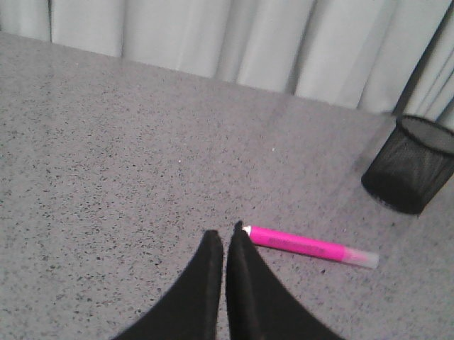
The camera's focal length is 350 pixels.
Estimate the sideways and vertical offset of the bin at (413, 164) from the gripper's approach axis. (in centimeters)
right by 21.3 cm, down by 7.6 cm
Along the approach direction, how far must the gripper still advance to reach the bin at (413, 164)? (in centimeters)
26.8 cm
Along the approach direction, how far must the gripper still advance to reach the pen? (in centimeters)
17.7 cm
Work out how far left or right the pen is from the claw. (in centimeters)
right by 7.9 cm
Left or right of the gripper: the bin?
right
